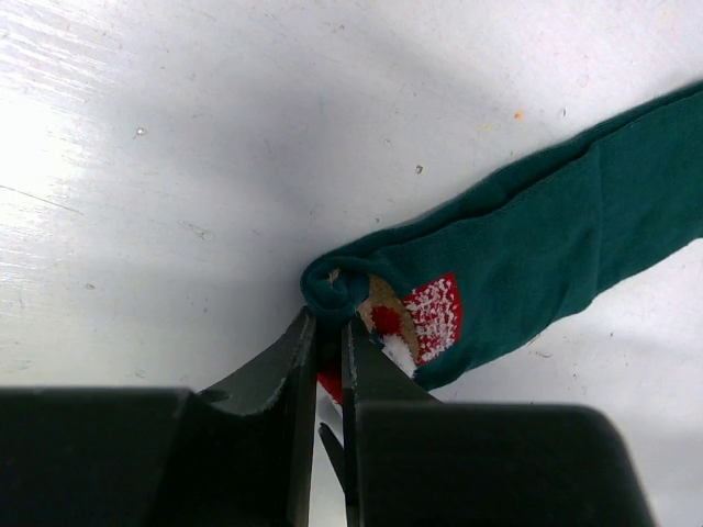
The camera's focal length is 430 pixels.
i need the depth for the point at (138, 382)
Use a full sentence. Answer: Relative to the camera, the point at (138, 382) sits at a depth of 0.147 metres.
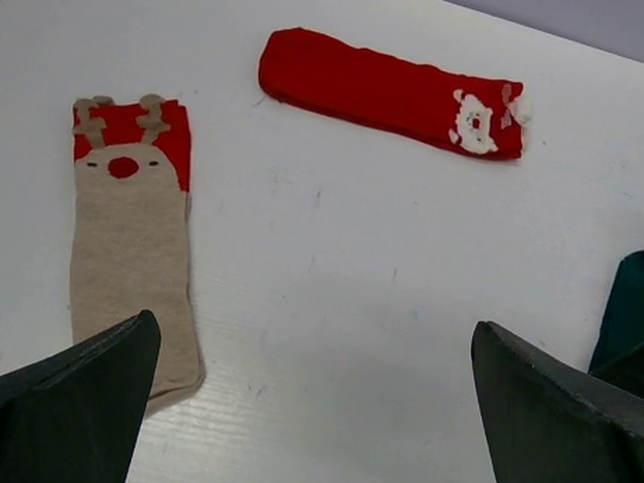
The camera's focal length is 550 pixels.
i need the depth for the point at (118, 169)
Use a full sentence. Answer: Relative to the camera, the point at (118, 169) sits at a depth of 0.403 metres.
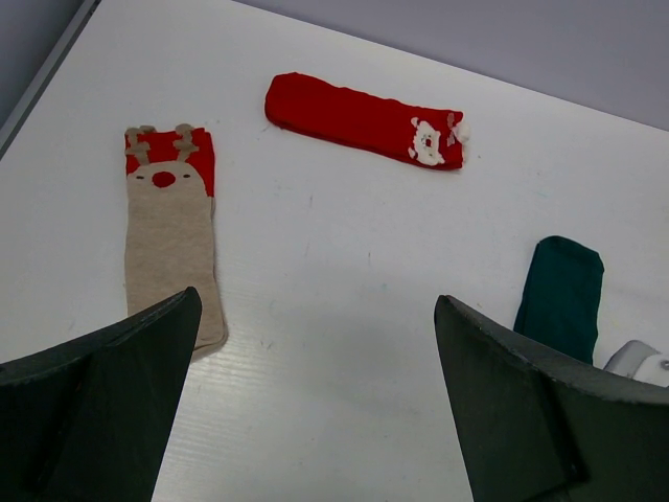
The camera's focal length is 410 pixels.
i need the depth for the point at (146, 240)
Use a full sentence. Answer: Relative to the camera, the point at (146, 240) sits at a depth of 0.374 metres.
